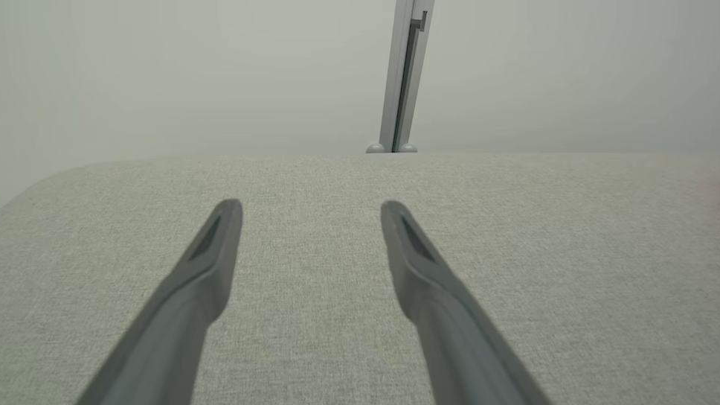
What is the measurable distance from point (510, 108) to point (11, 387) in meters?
0.846

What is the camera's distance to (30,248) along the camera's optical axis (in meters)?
0.285

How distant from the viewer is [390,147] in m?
0.814

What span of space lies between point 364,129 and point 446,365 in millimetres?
737

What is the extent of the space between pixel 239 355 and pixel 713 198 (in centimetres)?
51.5

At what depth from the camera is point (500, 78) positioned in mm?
746

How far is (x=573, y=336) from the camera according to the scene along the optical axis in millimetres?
252

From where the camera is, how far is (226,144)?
30.03 inches

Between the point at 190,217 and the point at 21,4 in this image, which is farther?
the point at 21,4

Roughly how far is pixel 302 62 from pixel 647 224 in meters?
0.577

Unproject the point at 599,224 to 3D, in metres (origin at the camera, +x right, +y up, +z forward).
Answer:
(0.221, -0.019, 0.358)

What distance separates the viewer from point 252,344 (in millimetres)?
223

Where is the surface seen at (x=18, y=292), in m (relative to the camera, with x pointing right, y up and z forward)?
(-0.250, -0.068, 0.241)

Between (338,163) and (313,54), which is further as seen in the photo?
(313,54)

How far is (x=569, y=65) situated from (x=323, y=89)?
1.607 ft

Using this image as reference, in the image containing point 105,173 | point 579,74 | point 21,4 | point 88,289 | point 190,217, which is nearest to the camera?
point 88,289

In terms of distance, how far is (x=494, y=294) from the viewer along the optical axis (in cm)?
27.4

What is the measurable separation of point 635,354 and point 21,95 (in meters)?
1.008

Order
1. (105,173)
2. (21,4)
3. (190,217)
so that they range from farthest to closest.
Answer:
(21,4)
(105,173)
(190,217)

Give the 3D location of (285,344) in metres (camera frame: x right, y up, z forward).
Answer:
(-0.045, -0.087, 0.225)

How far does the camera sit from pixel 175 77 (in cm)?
67.3

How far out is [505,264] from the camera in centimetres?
29.9

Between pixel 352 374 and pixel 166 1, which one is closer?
pixel 352 374
